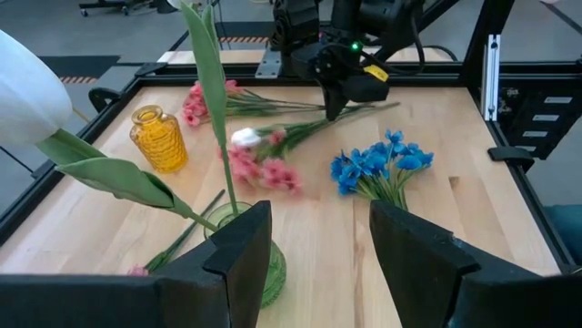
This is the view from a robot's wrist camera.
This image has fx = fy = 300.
Depth-wise, which is further back, the spot at pixel <439, 77> or the spot at pixel <416, 292>?
the spot at pixel <439, 77>
Depth-wise, which is further back, the blossoms at pixel <258, 166> or the spot at pixel <229, 101>?
the spot at pixel <229, 101>
Depth-wise, which is further back, the spot at pixel <322, 207> or the spot at pixel <20, 141>?
the spot at pixel <322, 207>
Length of the straight line joining the spot at pixel <117, 249> and the blossoms at pixel <258, 166>? Round it.
23 cm
What's the distance to the spot at pixel <117, 249> from the camera position? Round it.
40 cm
How far from the camera would you say the spot at pixel <394, 191> is? Round it.
41 cm
what is distance between the spot at pixel <229, 101> and the spot at pixel <322, 207>
Round it.
31 cm
